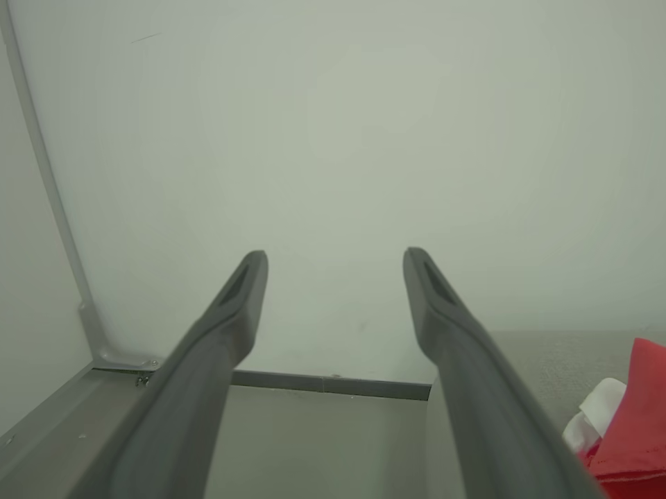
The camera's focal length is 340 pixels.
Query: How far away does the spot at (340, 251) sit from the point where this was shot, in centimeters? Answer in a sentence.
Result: The spot at (340, 251) appears at a camera distance of 75.6 centimeters.
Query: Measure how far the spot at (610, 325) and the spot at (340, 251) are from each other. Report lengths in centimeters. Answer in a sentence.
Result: The Euclidean distance from the spot at (610, 325) to the spot at (340, 251) measures 56.3 centimeters.
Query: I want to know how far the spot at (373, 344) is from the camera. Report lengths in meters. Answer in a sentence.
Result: The distance between the lens and the spot at (373, 344) is 0.826 meters.
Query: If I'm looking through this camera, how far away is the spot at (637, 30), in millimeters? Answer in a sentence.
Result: Seen from the camera, the spot at (637, 30) lies at a depth of 524 millimeters.
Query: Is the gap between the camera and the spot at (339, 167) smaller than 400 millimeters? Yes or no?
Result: No.
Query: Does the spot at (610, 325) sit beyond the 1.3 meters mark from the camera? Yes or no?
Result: No.
